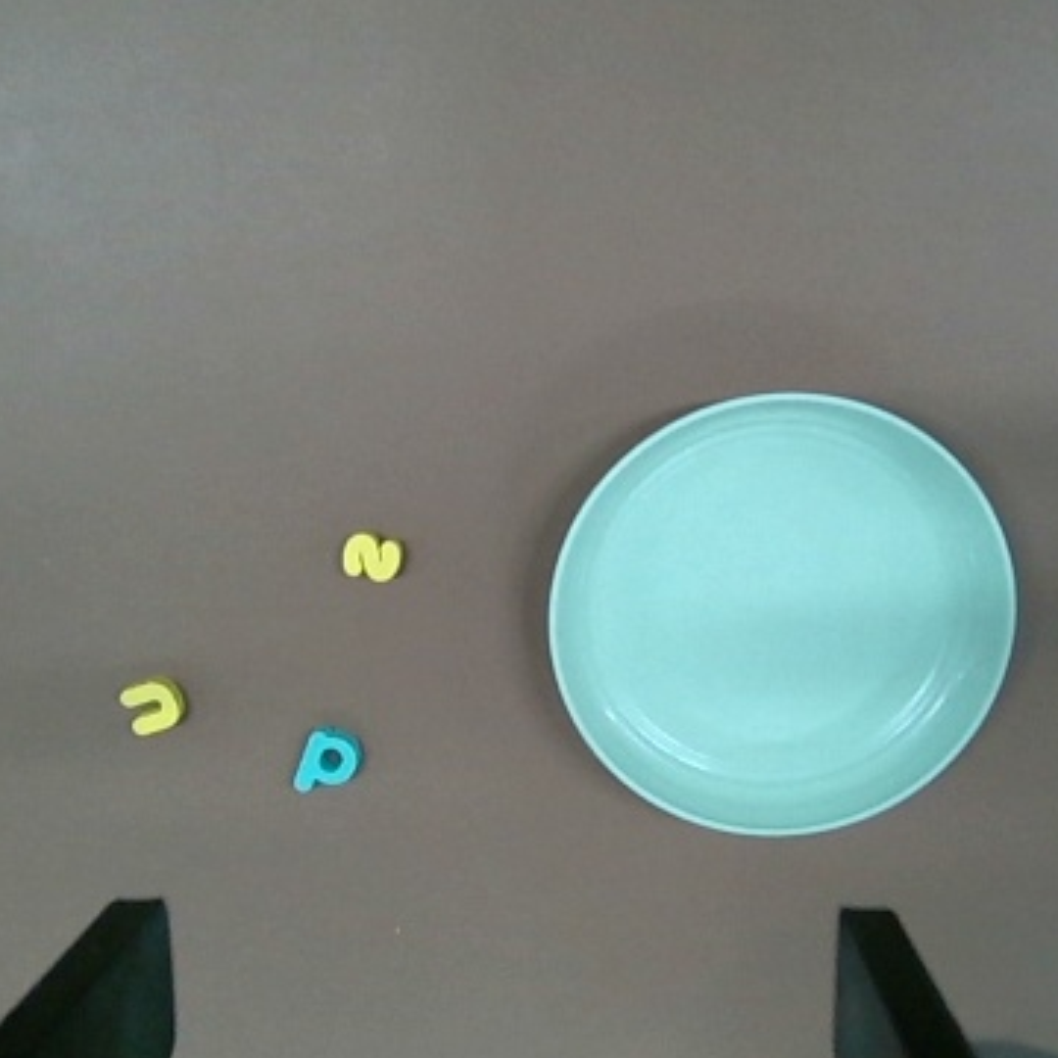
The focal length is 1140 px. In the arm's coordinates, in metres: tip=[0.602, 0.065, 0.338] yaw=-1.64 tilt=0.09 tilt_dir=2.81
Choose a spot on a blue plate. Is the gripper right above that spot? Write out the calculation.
Blue plate: at (780, 601)
Where the gripper would land: (574, 497)
Offset right in the picture ~ 0.091 m
Offset up in the picture ~ -0.048 m
Picture right, in the arm's axes = (cos(yaw), sin(yaw)) = (cos(-1.64), sin(-1.64)) = (-0.069, -0.998)
Picture up, in the arm's axes = (-sin(yaw), cos(yaw)) = (0.998, -0.069)
Move = offset right * picture right + offset up * picture up = 0.091 * (-0.069, -0.998) + (-0.048) * (0.998, -0.069) = (-0.054, -0.088) m
Target = tip + move = (0.602, 0.065) + (-0.054, -0.088) = (0.548, -0.023) m
Length of the move = sqrt((-0.054)**2 + (-0.088)**2) = 0.103 m
Lined up (within 0.02 m)? 0.103 >= 0.02, so no
